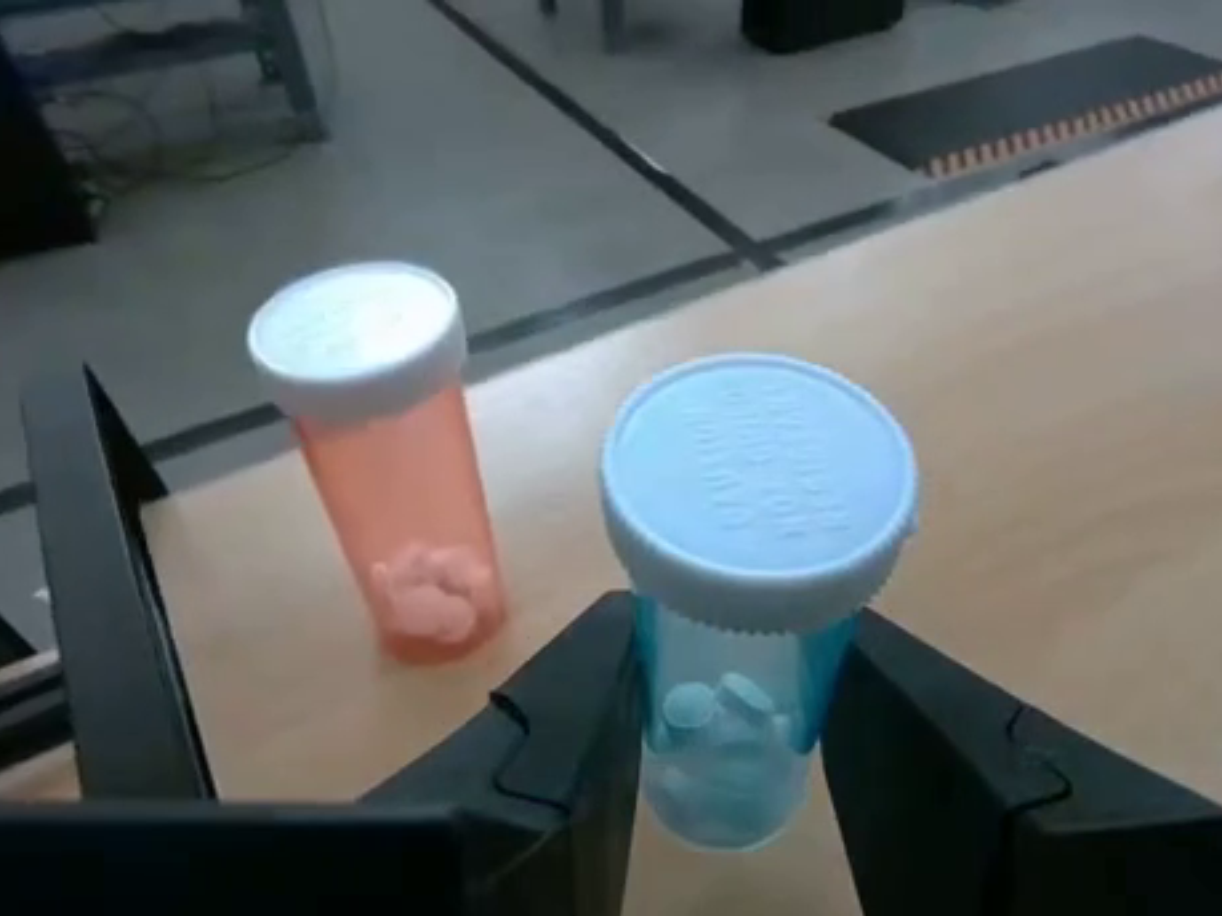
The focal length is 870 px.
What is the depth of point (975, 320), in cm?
21.5
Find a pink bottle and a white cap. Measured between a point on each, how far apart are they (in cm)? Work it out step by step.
Pink bottle: pixel (358, 342), depth: about 11.6 cm
White cap: pixel (760, 464), depth: about 8.1 cm
Offset across the image: about 5.3 cm
Depth offset = 11.6 - 8.1 = 3.5 cm
Distance = sqrt(offset across the image^2 + depth offset^2) = sqrt(5.3^2 + 3.5^2) = 6.4 cm
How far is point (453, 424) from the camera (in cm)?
12.9
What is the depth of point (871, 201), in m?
2.22
